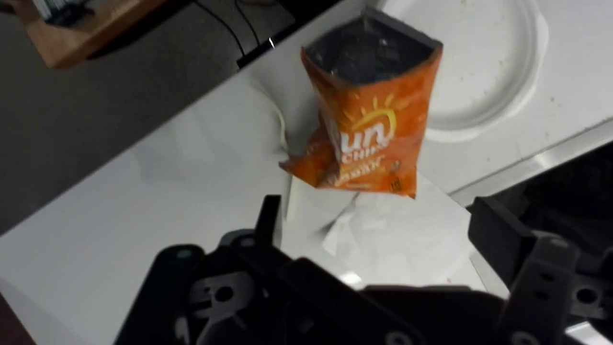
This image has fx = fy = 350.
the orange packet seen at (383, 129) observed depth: 24.4 centimetres.
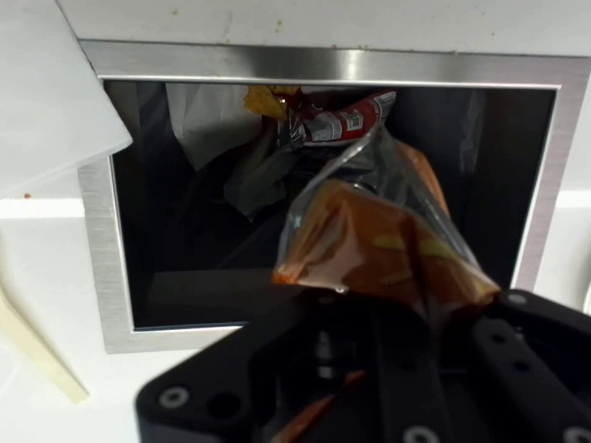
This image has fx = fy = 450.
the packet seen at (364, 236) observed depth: 12.2 centimetres.
